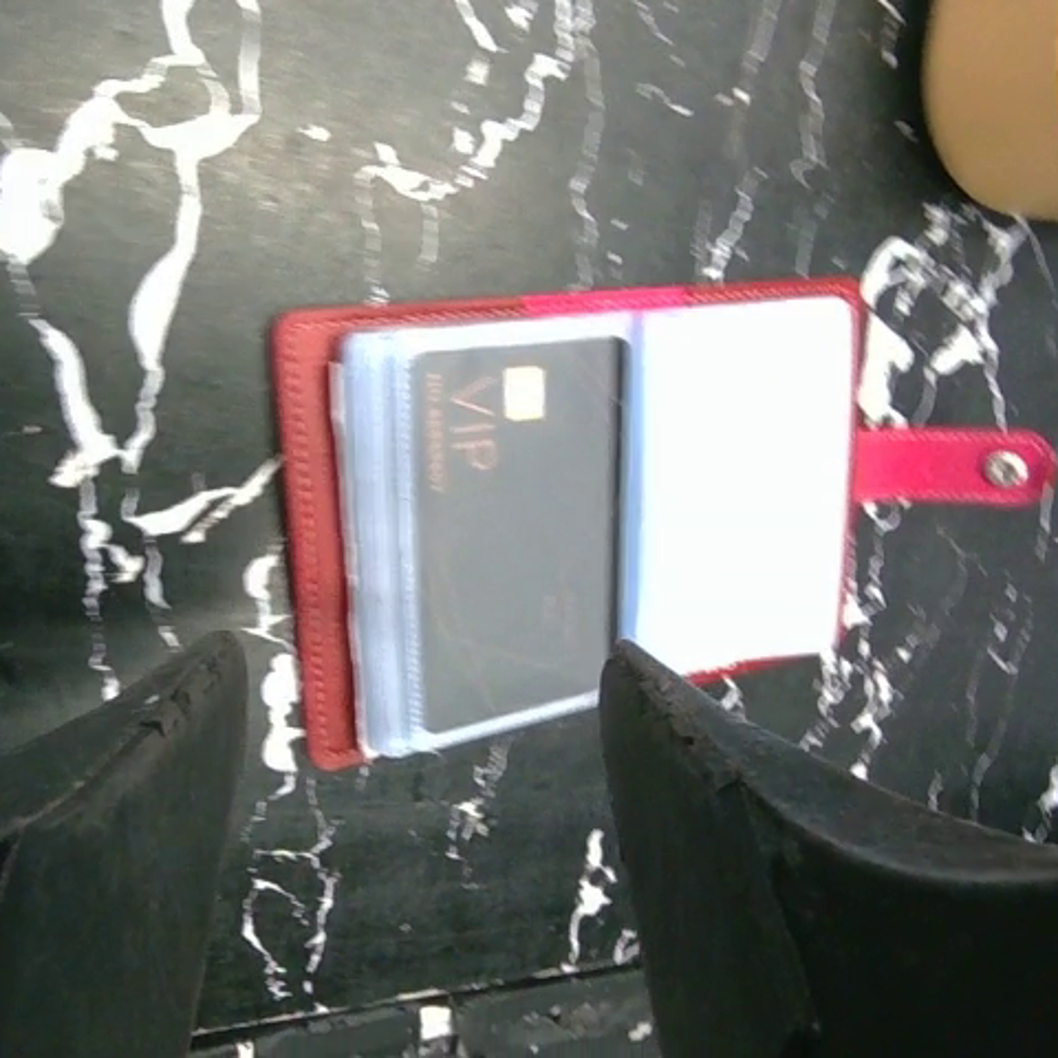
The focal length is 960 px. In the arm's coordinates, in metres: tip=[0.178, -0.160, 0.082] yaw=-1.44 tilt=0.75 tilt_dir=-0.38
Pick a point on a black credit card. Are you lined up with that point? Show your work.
Black credit card: pixel (512, 402)
Going straight down, the gripper lands at: (301, 556)
Offset right in the picture ≈ 0.044 m
Offset up in the picture ≈ 0.033 m
Picture right, in the arm's axes = (cos(yaw), sin(yaw)) = (cos(-1.44), sin(-1.44)) = (0.130, -0.991)
Picture up, in the arm's axes = (-sin(yaw), cos(yaw)) = (0.991, 0.130)
Move = offset right · picture right + offset up · picture up = 0.044 · (0.130, -0.991) + 0.033 · (0.991, 0.130) = (0.038, -0.039) m
New position = tip + move = (0.178, -0.160) + (0.038, -0.039) = (0.216, -0.199) m
Length of the move = √(0.038² + (-0.039)²) = 0.054 m
Lined up (within 0.02 m)? 0.054 ≥ 0.02, so no
